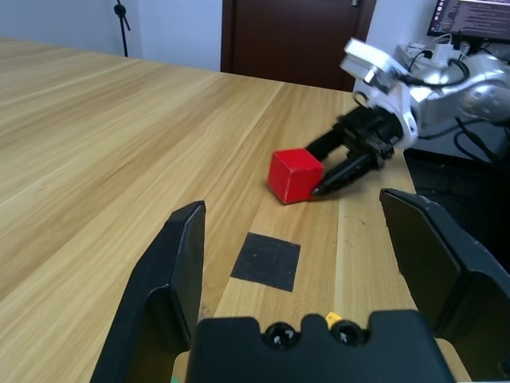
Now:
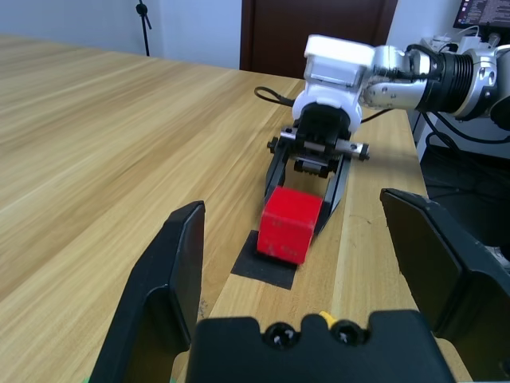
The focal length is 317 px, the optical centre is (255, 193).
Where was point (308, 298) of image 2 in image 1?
[310, 300]
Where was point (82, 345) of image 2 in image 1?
[78, 358]
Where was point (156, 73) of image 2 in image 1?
[139, 74]
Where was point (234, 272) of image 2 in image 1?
[234, 276]
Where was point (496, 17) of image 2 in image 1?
[466, 27]
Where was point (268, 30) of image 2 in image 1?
[249, 34]
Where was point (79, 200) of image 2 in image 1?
[66, 205]
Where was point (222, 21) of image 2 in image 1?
[203, 23]
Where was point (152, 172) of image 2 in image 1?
[142, 175]
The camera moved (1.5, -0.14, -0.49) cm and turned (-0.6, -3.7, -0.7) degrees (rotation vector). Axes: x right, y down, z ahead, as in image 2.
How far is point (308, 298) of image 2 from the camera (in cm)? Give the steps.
In image 1: (310, 300)
Lens distortion: small
With the camera's turn undone = (310, 300) rotated by (0.6, 3.7, 0.7) degrees = (330, 299)
Disparity in x = 330 − 308 = 22 px
Pixels from centre = 330 − 255 = 75 px
Depth = (focal length × move right − pixels from centre × move ahead) / disparity = (317 × 1.5 − 75 × (-0.49)) / 22 = (475.5 − (-36.75)) / 22 = 512.25 / 22 = 23.3 cm
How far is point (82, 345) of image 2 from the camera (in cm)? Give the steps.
In image 1: (78, 358)
Lens distortion: small
With the camera's turn undone = (78, 358) rotated by (0.6, 3.7, 0.7) degrees = (103, 347)
Disparity in x = 103 − 82 = 21 px
Pixels from centre = 103 − 255 = -152 px
Depth = (focal length × move right − pixels from centre × move ahead) / disparity = (317 × 1.5 − (-152) × (-0.49)) / 21 = (475.5 − 74.48) / 21 = 401.02 / 21 = 19.1 cm
